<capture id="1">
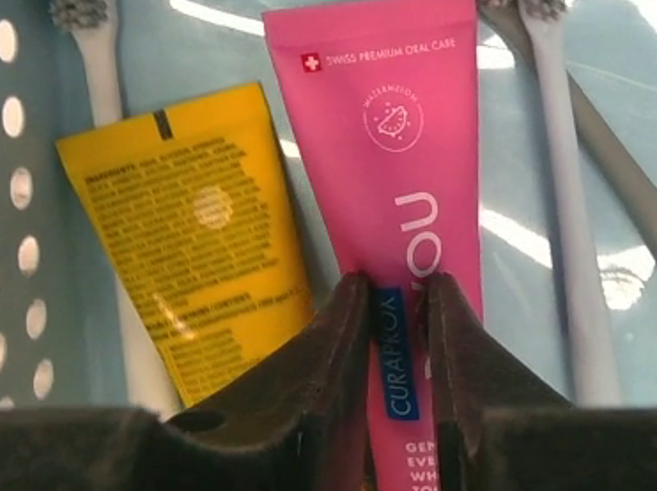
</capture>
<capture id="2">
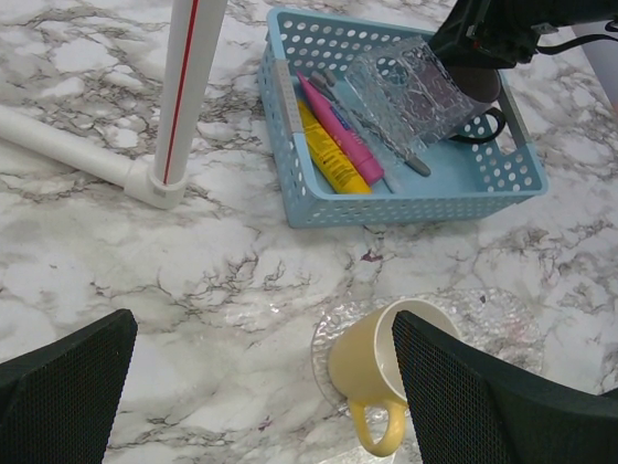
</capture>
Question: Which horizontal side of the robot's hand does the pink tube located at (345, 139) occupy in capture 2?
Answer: right

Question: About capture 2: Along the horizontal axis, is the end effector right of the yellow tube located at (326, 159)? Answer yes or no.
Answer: No.

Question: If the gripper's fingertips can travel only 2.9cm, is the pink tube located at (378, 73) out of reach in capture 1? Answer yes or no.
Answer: Yes.

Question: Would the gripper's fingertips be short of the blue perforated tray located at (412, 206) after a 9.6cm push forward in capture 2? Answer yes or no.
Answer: Yes.

